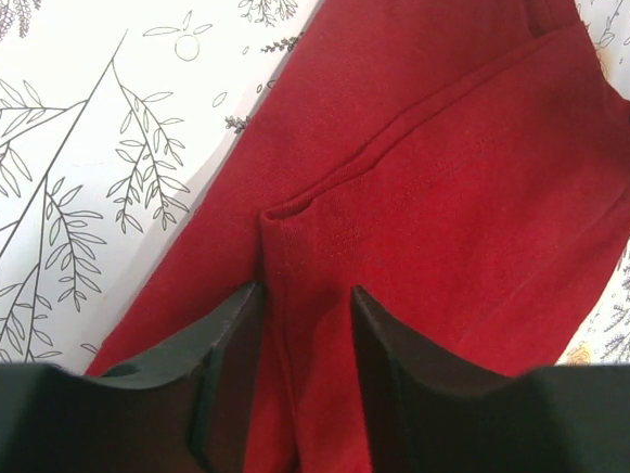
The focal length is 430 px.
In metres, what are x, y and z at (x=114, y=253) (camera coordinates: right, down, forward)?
(-0.067, 0.006, 0.141)

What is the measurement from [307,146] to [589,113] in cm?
15.3

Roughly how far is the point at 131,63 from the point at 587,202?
8.42 inches

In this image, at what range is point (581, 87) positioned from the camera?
20.6 centimetres

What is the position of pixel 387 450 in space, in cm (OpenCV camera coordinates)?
(1.4, 4.0, 7.9)

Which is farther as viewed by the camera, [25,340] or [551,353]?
[551,353]

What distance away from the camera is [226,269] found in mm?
147

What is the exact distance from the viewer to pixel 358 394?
18.1 cm

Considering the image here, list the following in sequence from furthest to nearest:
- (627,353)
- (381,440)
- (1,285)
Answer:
(627,353) → (1,285) → (381,440)

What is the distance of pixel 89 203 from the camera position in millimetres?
135

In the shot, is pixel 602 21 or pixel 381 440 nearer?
pixel 381 440

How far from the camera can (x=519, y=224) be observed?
0.663 ft

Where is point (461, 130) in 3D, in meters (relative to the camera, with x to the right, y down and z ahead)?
(0.063, -0.045, 0.183)

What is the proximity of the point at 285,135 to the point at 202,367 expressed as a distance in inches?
3.80

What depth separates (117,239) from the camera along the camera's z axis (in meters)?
0.141

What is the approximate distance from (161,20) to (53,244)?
7.9cm

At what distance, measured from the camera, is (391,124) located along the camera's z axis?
169mm

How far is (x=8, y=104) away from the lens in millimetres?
121

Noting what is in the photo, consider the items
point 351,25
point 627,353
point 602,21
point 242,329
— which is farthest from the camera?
point 627,353

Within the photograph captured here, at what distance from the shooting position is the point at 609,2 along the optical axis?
0.722 feet

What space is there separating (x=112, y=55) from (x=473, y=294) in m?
0.173

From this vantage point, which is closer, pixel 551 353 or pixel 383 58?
pixel 383 58

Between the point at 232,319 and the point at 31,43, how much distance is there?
0.100m
